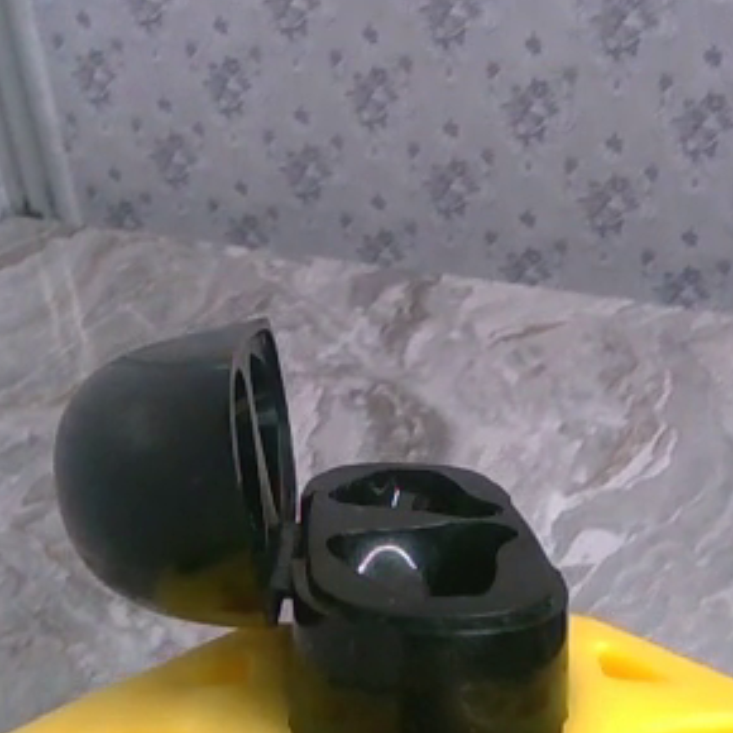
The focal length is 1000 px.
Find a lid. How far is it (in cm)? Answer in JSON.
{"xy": [173, 453], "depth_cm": 6.8}
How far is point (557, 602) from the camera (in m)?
0.068
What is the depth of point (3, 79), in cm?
78.3
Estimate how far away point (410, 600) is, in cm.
6.6
